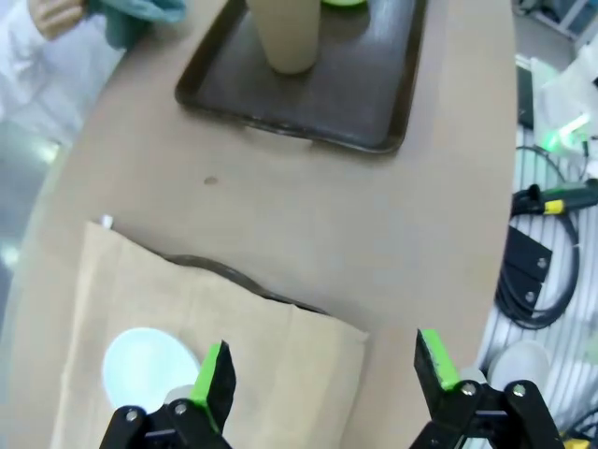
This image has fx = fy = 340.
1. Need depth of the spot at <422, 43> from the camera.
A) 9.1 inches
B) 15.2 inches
B
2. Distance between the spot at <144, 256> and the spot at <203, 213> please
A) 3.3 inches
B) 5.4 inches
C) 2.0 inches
A
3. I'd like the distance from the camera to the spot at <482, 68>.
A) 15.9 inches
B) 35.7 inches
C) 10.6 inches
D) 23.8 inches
A
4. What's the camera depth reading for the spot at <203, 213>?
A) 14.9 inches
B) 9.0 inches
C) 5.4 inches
A
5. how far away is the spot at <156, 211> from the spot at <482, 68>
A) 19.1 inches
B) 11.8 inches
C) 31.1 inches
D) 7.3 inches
A
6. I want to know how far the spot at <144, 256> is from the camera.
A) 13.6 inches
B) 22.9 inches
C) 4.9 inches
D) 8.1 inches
A
